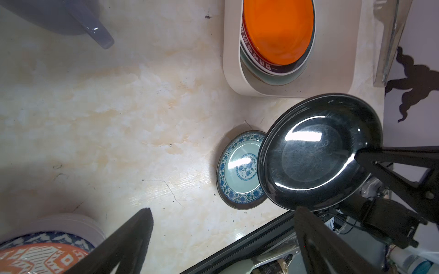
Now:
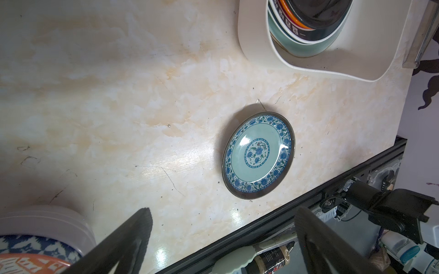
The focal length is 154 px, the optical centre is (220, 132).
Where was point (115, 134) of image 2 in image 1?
[127, 153]
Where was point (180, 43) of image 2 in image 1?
[179, 81]
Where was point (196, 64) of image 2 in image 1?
[191, 95]
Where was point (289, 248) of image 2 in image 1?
[286, 261]
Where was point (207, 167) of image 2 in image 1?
[204, 180]
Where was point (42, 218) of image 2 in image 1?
[71, 221]
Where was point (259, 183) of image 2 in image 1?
[252, 194]
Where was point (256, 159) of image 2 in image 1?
[247, 172]
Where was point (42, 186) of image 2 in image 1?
[67, 198]
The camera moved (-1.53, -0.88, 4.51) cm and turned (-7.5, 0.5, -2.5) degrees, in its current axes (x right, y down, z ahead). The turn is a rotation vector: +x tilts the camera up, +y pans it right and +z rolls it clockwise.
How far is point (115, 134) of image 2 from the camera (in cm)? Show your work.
In image 1: (127, 153)
Lens distortion: small
Corrected for the turn = (127, 153) rotated by (7.5, -0.5, 2.5) degrees = (125, 129)
Parallax in x = 125 − 115 = 10 px
Pixels from centre = 125 − 220 = -95 px
Depth = (focal length × move right − pixels from centre × move ahead) ÷ parallax = (154 × (-1.53) − (-95) × 4.51) ÷ 10 = (-235.62 − (-428.45)) ÷ 10 = 192.83 ÷ 10 = 19.3 cm
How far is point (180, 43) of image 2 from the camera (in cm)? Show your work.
In image 1: (179, 81)
Lens distortion: small, but non-square pixels can throw off triangulation
Depth by eye ≈ 18.8 cm
